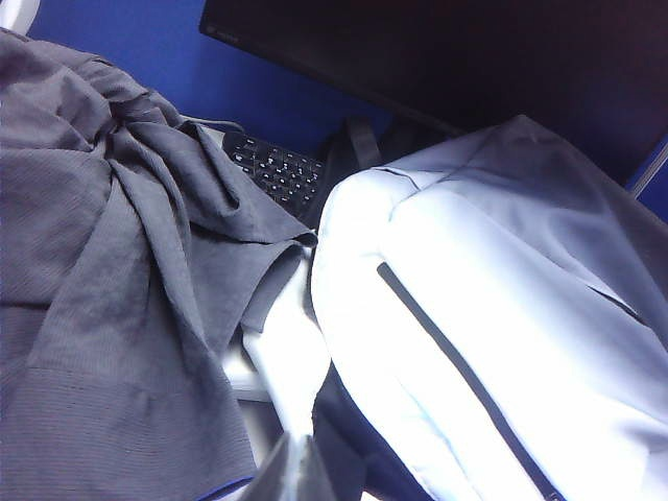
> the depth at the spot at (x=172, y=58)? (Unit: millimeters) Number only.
604
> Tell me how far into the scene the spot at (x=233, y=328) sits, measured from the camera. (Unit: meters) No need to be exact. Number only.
0.29
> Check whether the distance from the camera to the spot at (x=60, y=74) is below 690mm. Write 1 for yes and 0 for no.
1
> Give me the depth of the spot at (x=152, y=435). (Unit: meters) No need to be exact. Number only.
0.23
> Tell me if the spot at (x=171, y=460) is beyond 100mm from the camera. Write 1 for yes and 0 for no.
1
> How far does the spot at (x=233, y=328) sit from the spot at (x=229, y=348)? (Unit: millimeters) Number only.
36
